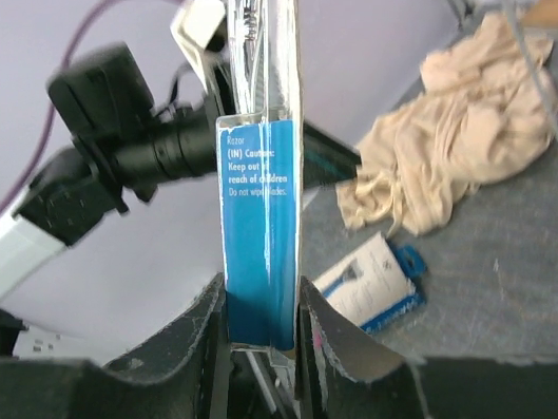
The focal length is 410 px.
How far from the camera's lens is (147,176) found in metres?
0.36

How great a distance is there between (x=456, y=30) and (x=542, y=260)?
0.56 m

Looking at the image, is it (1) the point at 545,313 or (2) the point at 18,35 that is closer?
(1) the point at 545,313

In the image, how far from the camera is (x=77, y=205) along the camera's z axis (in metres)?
0.35

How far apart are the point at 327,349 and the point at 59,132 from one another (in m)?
0.69

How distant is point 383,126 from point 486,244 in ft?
0.97

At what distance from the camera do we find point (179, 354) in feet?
0.26

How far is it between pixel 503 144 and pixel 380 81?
37.9 cm

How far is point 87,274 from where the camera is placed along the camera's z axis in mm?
782

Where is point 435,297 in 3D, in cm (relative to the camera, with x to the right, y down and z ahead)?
(19.3, 10.9, 50.9)

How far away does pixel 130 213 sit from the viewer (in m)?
0.76

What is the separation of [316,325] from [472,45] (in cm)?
70.4

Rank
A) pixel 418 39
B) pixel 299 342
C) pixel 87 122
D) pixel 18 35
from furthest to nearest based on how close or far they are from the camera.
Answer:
pixel 418 39 > pixel 18 35 > pixel 87 122 > pixel 299 342

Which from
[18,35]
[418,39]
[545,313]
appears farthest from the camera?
[418,39]

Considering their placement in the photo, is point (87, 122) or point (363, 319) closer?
point (87, 122)

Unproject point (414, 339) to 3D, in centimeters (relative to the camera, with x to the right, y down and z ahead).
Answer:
(16.4, 15.8, 49.8)

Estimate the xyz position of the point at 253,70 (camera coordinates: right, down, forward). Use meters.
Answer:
(-0.007, -0.040, 0.119)

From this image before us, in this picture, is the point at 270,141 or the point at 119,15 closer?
the point at 270,141

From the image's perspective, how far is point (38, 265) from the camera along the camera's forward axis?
14.86 inches

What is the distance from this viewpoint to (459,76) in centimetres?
64.6

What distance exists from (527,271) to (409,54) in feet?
1.75

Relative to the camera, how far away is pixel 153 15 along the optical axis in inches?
25.29

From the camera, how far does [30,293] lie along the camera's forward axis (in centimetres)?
75.7
